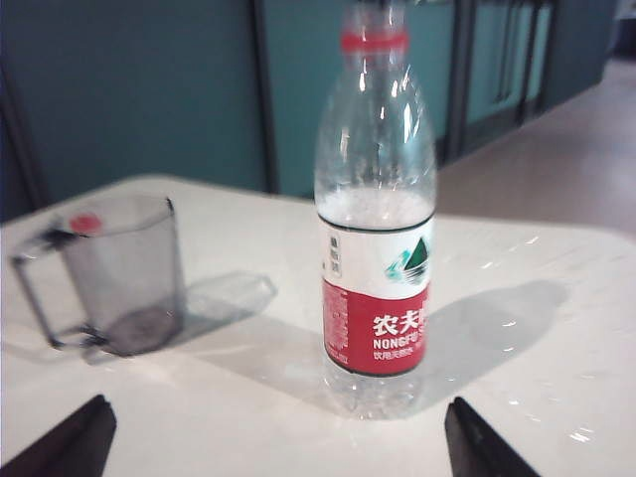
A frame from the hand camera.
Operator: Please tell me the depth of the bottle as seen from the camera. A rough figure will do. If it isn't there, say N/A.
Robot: Approximately 216 mm
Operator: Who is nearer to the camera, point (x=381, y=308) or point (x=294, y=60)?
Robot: Point (x=381, y=308)
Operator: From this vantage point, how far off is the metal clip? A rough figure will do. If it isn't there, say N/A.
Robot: N/A
